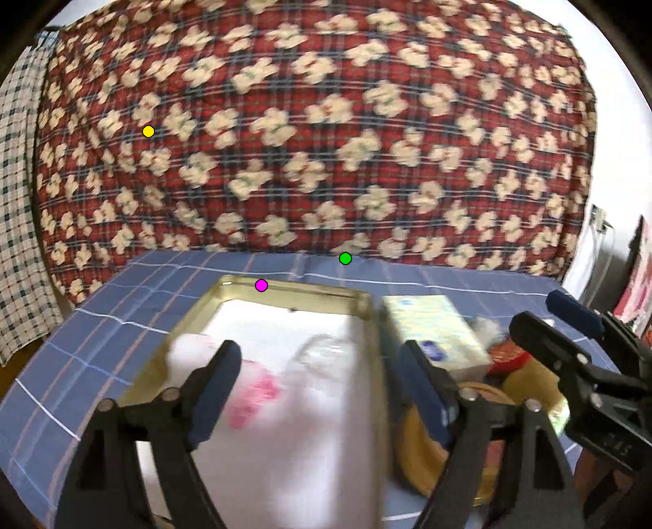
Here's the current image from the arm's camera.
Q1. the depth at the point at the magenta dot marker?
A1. About 32 centimeters.

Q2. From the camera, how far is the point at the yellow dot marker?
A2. About 35 centimeters.

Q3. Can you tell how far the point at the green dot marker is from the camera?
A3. About 51 centimeters.

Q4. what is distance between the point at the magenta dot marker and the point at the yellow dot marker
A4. About 41 centimeters.

